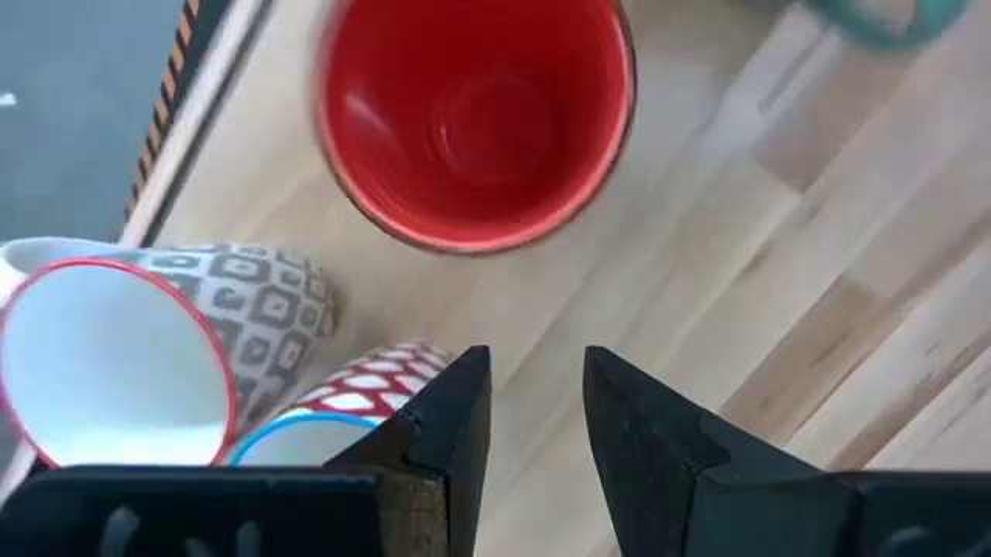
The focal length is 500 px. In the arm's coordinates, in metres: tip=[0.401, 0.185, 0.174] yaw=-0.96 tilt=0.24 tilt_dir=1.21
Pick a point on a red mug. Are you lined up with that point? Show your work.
Red mug: at (471, 115)
Spot straight below the gripper: (560, 280)
Gap right in the image ≈ -0.042 m
Gap up in the image ≈ 0.077 m
Image right, in the arm's axes = (cos(yaw), sin(yaw)) = (cos(-0.96), sin(-0.96)) = (0.574, -0.819)
Image up, in the arm's axes = (-sin(yaw), cos(yaw)) = (0.819, 0.574)
Move = gap right * image right + gap up * image up = -0.042 * (0.574, -0.819) + 0.077 * (0.819, 0.574) = (0.039, 0.079) m
Goal = tip + move = (0.401, 0.185) + (0.039, 0.079) = (0.440, 0.264) m
Distance to move = sqrt(0.039^2 + 0.079^2) = 0.088 m
Lined up (within 0.02 m)? 0.088 >= 0.02, so no
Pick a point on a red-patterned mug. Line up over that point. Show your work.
Red-patterned mug: at (364, 404)
Spot straight below the gripper: (560, 280)
Gap right in the image ≈ -0.061 m
Gap up in the image ≈ -0.027 m
Image right, in the arm's axes = (cos(yaw), sin(yaw)) = (cos(-0.96), sin(-0.96)) = (0.574, -0.819)
Image up, in the arm's axes = (-sin(yaw), cos(yaw)) = (0.819, 0.574)
Move = gap right * image right + gap up * image up = -0.061 * (0.574, -0.819) + (-0.027) * (0.819, 0.574) = (-0.057, 0.034) m
Goal = tip + move = (0.401, 0.185) + (-0.057, 0.034) = (0.344, 0.219) m
Distance to move = sqrt((-0.057)^2 + 0.034^2) = 0.066 m
Already lined up (within 0.02 m)? 0.066 >= 0.02, so no
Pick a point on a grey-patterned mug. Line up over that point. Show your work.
Grey-patterned mug: at (107, 356)
Spot straight below the gripper: (560, 280)
Gap right in the image ≈ -0.148 m
Gap up in the image ≈ -0.014 m
Image right, in the arm's axes = (cos(yaw), sin(yaw)) = (cos(-0.96), sin(-0.96)) = (0.574, -0.819)
Image up, in the arm's axes = (-sin(yaw), cos(yaw)) = (0.819, 0.574)
Move = gap right * image right + gap up * image up = -0.148 * (0.574, -0.819) + (-0.014) * (0.819, 0.574) = (-0.096, 0.113) m
Goal = tip + move = (0.401, 0.185) + (-0.096, 0.113) = (0.305, 0.298) m
Distance to move = sqrt((-0.096)^2 + 0.113^2) = 0.148 m
Already lined up (within 0.02 m)? 0.148 >= 0.02, so no
